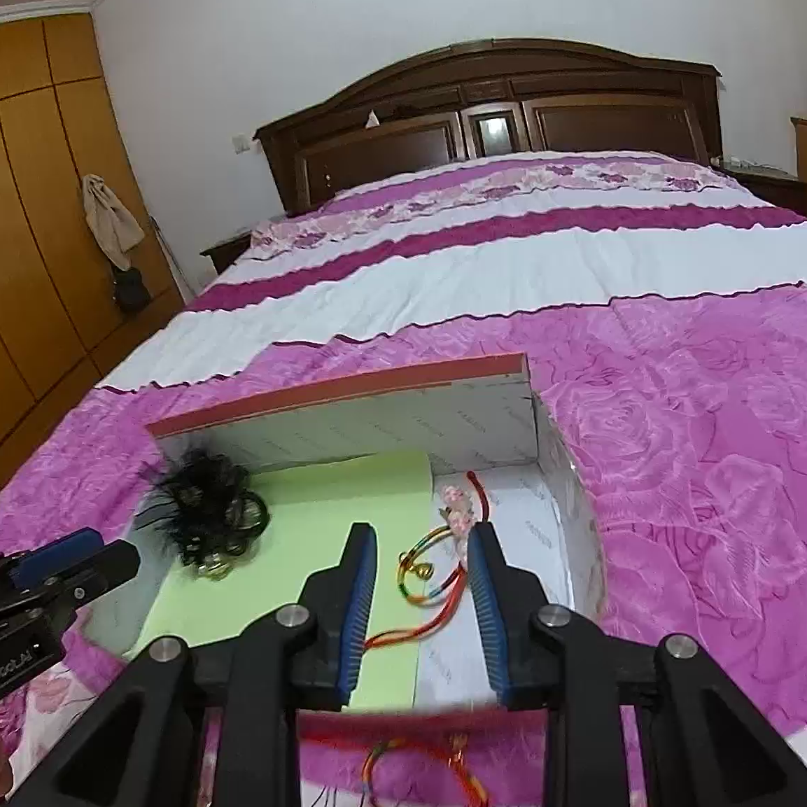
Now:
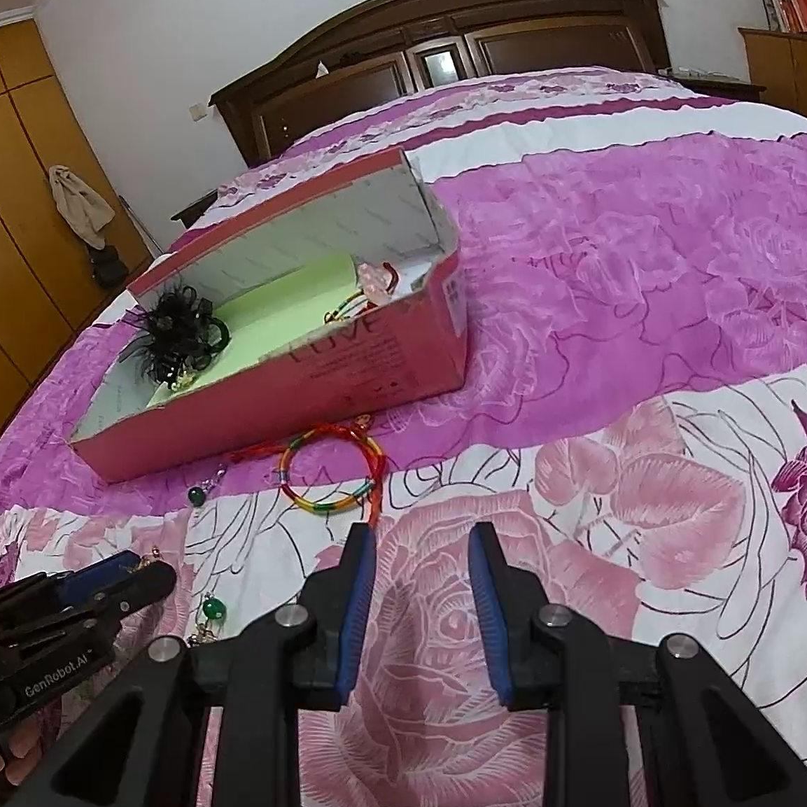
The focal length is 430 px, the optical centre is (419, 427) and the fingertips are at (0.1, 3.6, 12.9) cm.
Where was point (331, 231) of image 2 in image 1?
[409, 426]
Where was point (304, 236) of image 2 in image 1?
[374, 424]
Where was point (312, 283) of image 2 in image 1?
[377, 479]
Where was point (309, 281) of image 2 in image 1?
[374, 475]
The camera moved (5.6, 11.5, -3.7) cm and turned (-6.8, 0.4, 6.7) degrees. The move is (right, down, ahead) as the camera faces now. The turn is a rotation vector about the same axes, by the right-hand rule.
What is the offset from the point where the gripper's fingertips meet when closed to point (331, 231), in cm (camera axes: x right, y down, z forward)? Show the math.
Same point in image 1: (409, 426)
Lens distortion: too large to triangulate
Estimated depth ≈ 28.7 cm
Right of the camera ≈ -6.5 cm
Down from the camera ≈ -14.4 cm
From the fingertips = (right, down, depth) − fingertips = (-6.5, -14.4, 28.7) − (0.1, 3.6, 12.9) = (-6.6, -18.0, 15.8) cm
Between the fingers? no
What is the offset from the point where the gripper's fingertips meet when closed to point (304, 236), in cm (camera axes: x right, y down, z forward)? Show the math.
Same point in image 1: (374, 424)
Lens distortion: too large to triangulate
Estimated depth ≈ 28.9 cm
Right of the camera ≈ -8.5 cm
Down from the camera ≈ -14.2 cm
From the fingertips = (right, down, depth) − fingertips = (-8.5, -14.2, 28.9) − (0.1, 3.6, 12.9) = (-8.6, -17.8, 16.0) cm
Between the fingers? no
